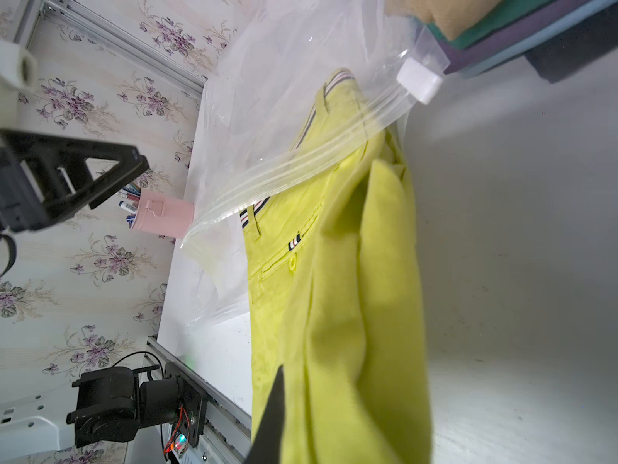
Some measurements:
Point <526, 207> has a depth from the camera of 6.4 inches.
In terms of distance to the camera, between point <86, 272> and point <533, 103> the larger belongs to point <86, 272>.
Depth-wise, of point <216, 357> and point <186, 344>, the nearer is point <216, 357>.
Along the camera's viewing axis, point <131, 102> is 28.4 inches out.
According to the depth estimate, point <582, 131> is 5.9 inches from the camera.
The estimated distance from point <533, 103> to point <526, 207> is 2.5 inches.
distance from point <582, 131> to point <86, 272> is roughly 34.0 inches
